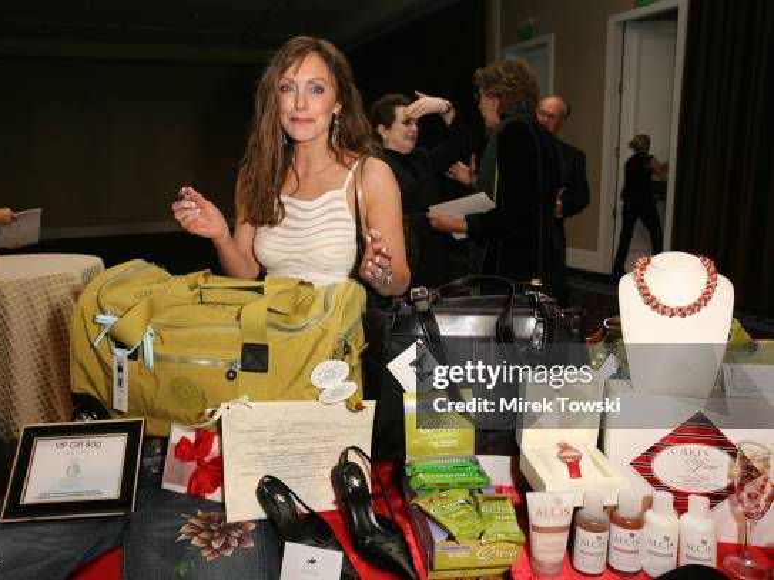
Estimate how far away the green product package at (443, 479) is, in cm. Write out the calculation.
Edges: (407, 480), (489, 479)
Actual size ≈ 12.2 cm
Size in the image = √((489 - 407)² + (480 - 479)²) = 82 px
Focal length ≈ 620 px
Distance = focal length · actual size / size in the image = 620 · 12.2 / 82 = 92.2 cm
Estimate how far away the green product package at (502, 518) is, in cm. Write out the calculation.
Edges: (499, 493), (499, 542)
Actual size ≈ 6.5 cm
Size in the image = 542 - 493 = 49 px
Distance = focal length · actual size / size in the image = 620 · 6.5 / 49 = 82.2 cm
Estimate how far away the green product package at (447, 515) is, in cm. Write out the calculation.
Edges: (425, 494), (479, 539)
Actual size ≈ 9.6 cm
Size in the image = √((479 - 425)² + (539 - 494)²) = 70 px
Distance = focal length · actual size / size in the image = 620 · 9.6 / 70 = 85.0 cm
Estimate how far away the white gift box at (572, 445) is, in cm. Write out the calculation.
Edges: (574, 368), (574, 506)
Actual size ≈ 21.2 cm
Size in the image = 506 - 368 = 138 px
Distance = focal length · actual size / size in the image = 620 · 21.2 / 138 = 95.2 cm
